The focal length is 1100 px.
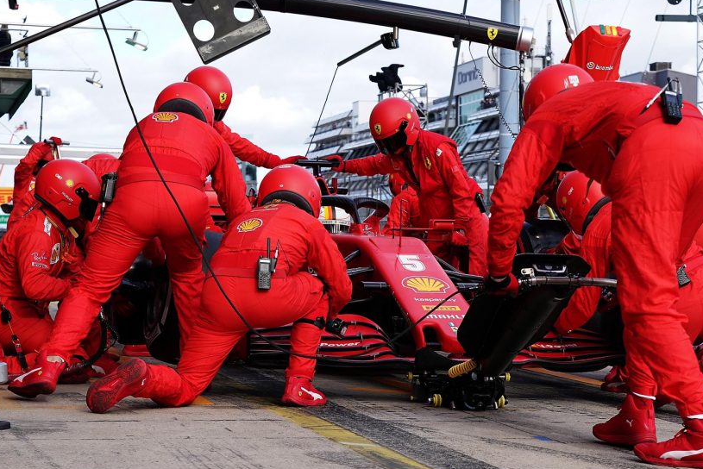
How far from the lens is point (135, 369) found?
18.1 feet

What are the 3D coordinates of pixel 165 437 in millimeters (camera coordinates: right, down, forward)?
(-835, 911, 4920)

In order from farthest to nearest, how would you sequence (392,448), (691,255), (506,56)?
(506,56), (691,255), (392,448)

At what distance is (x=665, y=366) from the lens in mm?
4503

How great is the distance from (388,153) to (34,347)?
366cm

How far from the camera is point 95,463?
14.1ft

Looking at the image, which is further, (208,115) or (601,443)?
(208,115)

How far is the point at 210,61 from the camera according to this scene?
5250 mm

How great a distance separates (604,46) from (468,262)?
6.88 ft

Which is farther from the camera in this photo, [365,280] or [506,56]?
[506,56]

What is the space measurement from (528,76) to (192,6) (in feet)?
27.9

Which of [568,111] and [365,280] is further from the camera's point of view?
[365,280]

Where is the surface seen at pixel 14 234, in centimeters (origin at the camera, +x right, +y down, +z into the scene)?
(-219, 0, 722)

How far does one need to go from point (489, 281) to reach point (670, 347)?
92cm

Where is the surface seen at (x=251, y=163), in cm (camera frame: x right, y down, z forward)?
(-87, -62, 965)

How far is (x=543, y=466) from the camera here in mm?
4409

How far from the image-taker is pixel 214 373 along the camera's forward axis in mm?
5928

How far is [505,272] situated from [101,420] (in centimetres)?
212

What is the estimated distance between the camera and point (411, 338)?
673 cm

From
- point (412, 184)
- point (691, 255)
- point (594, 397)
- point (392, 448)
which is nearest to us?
point (392, 448)

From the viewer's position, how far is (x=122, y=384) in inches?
217

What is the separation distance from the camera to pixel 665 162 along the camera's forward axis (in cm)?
460

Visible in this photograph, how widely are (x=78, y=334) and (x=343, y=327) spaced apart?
1.52m
